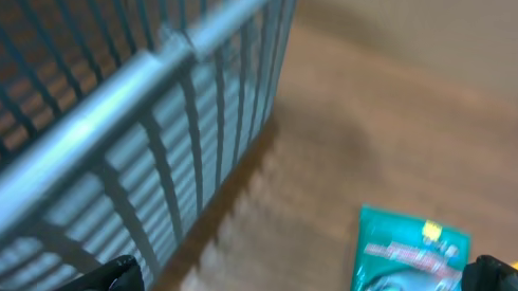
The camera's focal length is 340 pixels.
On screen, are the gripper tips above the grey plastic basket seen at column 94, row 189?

No.

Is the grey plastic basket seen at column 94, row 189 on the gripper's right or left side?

Left!

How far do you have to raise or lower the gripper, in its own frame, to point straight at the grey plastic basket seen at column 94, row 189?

It's 2.2 centimeters down.

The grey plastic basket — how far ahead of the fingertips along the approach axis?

7.7 centimeters from the fingertips.

